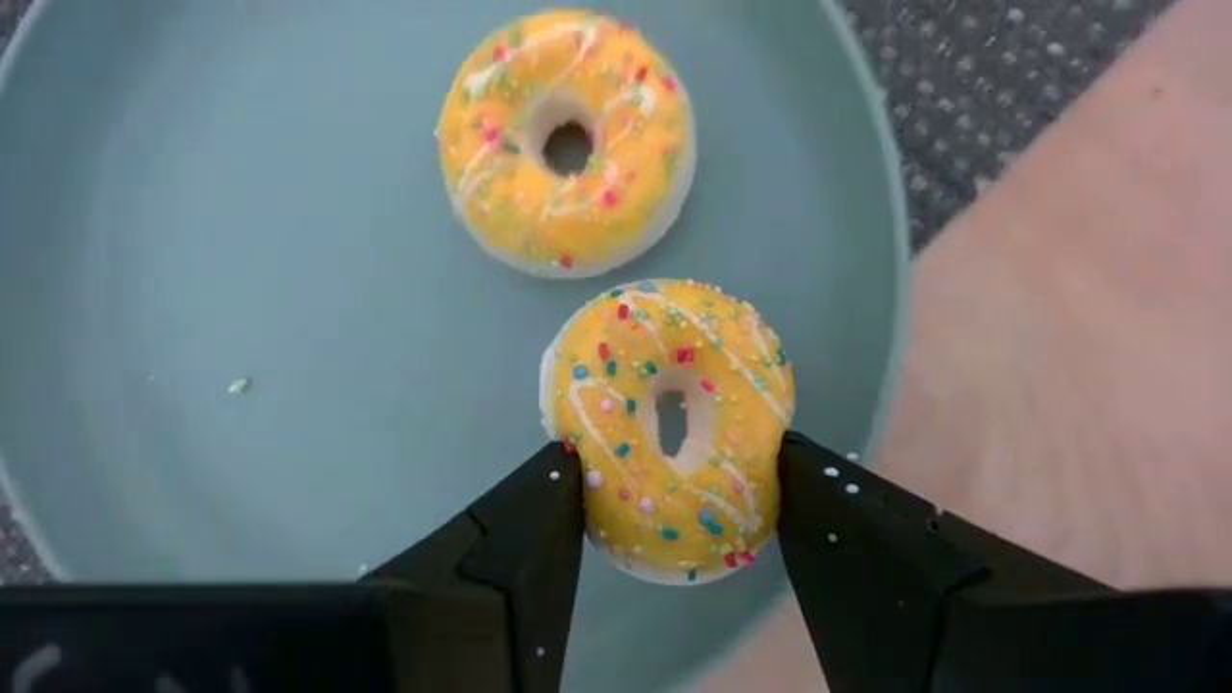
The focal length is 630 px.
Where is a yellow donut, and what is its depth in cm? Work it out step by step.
Pixel: (563, 68)
Endpoints: (439, 143), (693, 143)
Span in the image = 693 − 439 = 254 px
Real span ≈ 4.6 cm
Depth = focal length × real span / span in the image = 630 × 4.6 / 254 = 11.4 cm
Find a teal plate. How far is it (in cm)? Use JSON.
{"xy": [237, 247], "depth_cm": 13.1}
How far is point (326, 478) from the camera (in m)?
0.129
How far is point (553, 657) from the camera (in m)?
0.079
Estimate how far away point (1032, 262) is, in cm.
12.0
